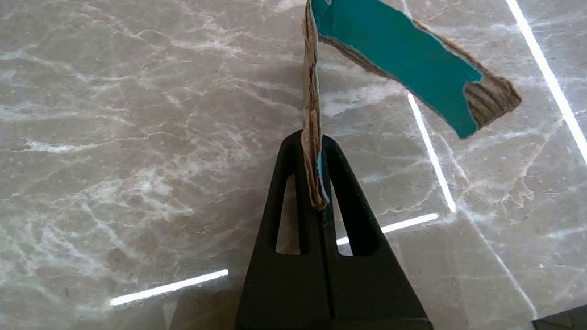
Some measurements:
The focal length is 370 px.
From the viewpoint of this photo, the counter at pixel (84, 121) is 146 mm away.
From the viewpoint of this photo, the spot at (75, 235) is 134 mm away.
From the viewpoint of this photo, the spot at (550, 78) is 169 mm away.
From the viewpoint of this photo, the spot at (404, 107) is 160 mm away.
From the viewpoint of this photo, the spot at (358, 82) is 161 mm away.
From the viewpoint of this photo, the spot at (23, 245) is 132 mm away.
